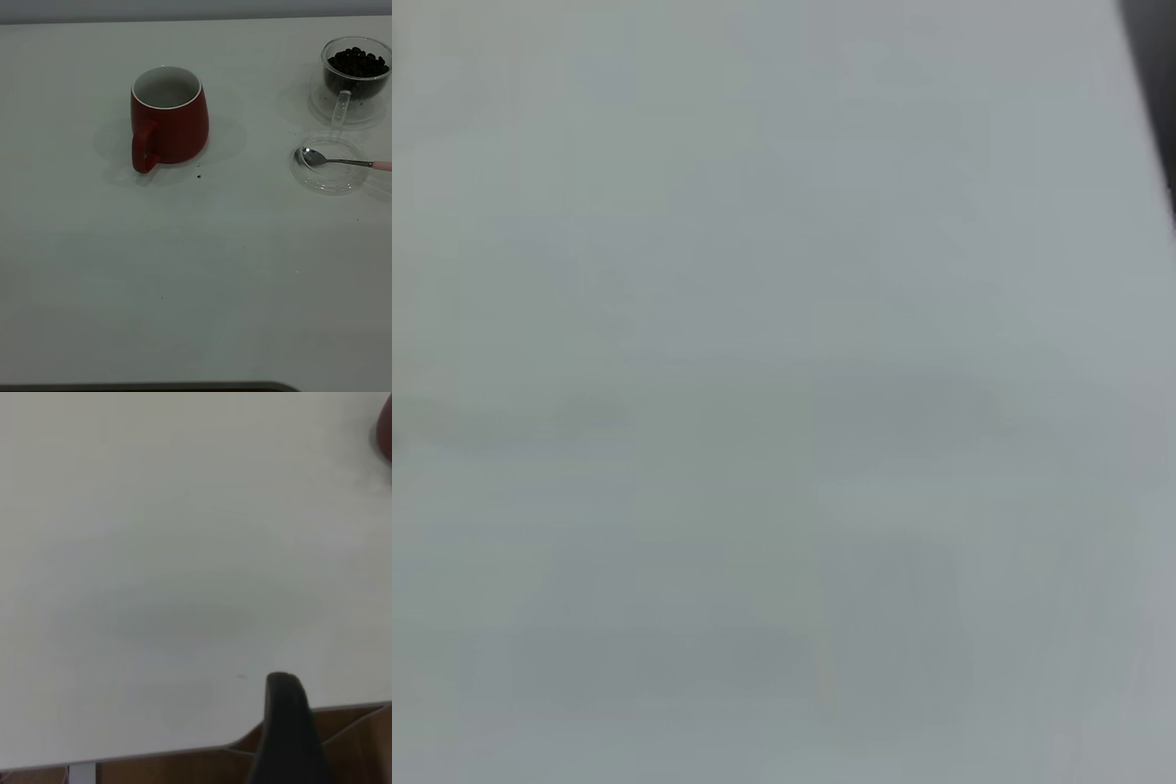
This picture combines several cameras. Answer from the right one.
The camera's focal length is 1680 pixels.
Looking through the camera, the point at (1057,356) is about 55.8 cm away.
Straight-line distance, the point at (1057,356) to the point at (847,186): 9.2 cm.
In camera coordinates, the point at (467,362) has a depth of 52.7 cm.
